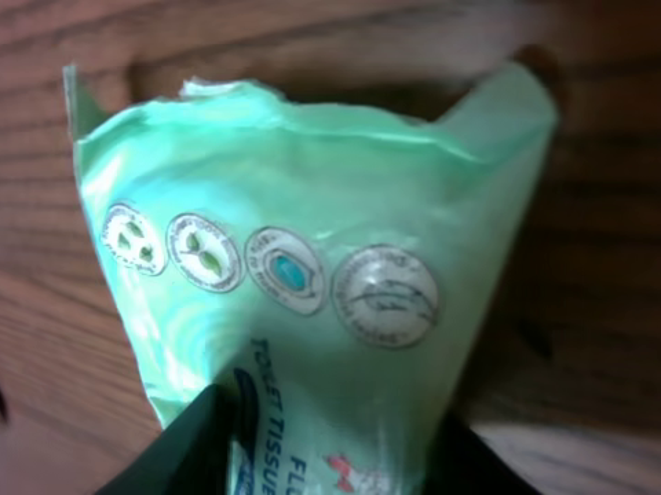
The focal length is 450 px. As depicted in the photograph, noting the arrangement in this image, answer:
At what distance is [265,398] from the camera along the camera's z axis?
0.254 feet

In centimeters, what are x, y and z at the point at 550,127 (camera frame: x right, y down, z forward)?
(3.1, -1.7, 6.3)

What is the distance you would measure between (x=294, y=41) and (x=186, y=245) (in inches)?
1.52

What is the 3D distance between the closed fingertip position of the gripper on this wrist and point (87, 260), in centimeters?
7.9

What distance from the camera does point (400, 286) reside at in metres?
0.064

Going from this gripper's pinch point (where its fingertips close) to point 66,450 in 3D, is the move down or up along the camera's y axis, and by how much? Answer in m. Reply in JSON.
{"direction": "down", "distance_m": 0.051}

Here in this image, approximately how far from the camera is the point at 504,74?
0.206ft

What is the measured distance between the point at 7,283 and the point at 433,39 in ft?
0.498

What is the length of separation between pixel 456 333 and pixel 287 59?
0.053 meters

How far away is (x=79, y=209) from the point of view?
4.51 inches

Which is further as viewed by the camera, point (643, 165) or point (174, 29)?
point (174, 29)

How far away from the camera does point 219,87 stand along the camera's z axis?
0.080 metres

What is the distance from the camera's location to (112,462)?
6.84 inches

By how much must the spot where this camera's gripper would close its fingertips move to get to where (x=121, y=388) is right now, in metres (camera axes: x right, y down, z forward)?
(-0.068, 0.011, 0.050)

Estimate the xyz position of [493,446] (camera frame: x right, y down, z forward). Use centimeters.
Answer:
(3.4, 4.1, 9.2)

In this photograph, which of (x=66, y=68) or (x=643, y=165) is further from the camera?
(x=66, y=68)

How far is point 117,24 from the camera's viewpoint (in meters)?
0.086

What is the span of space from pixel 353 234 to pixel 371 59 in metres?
0.028

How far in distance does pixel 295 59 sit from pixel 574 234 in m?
0.053

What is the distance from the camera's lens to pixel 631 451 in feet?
0.263

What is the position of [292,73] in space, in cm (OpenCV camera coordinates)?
(-0.6, -3.0, 7.6)

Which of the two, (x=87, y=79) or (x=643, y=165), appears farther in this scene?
(x=87, y=79)

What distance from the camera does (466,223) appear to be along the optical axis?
0.205ft

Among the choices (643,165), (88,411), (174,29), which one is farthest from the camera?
(88,411)

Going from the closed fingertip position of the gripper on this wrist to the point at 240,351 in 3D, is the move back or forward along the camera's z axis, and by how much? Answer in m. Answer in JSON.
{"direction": "back", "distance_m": 0.017}

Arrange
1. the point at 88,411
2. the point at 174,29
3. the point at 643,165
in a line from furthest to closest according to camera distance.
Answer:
the point at 88,411 → the point at 174,29 → the point at 643,165
